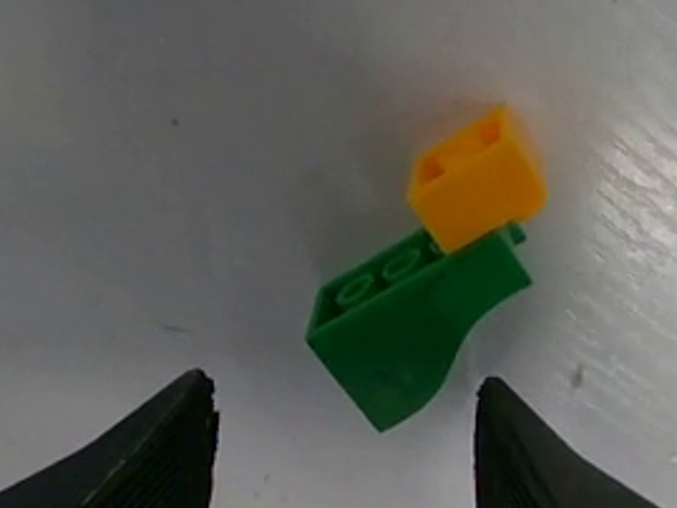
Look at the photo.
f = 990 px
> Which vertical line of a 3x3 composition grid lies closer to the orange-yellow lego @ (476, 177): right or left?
right
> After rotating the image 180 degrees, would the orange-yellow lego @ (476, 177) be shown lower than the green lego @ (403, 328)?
yes
